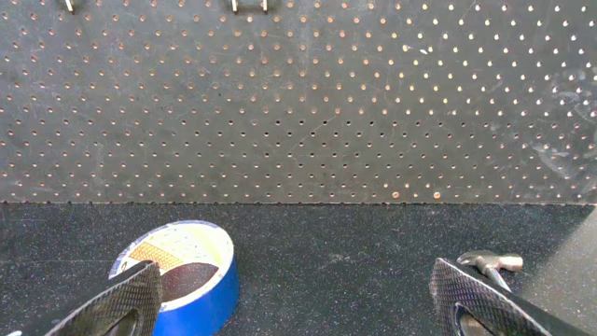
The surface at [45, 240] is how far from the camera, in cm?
32.2 centimetres
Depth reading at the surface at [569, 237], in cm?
33.1 centimetres
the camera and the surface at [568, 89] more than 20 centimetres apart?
yes
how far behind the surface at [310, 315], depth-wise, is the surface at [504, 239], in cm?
7.9 centimetres
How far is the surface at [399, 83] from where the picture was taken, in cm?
32.2 centimetres
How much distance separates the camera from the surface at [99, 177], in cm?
36.3 centimetres
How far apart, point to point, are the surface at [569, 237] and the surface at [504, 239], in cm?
7.4 centimetres
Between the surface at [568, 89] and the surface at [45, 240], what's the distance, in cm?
58.3 centimetres
